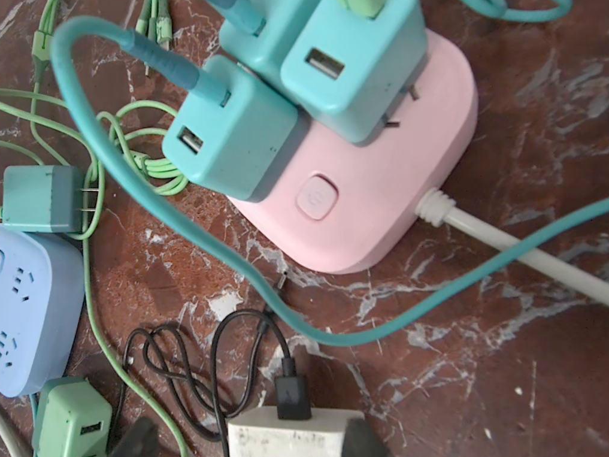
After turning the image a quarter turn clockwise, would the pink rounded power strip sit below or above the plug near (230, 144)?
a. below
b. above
a. below
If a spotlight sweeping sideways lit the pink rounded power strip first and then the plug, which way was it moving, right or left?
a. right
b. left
b. left
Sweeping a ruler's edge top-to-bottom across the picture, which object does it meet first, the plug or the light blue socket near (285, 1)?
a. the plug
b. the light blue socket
b. the light blue socket
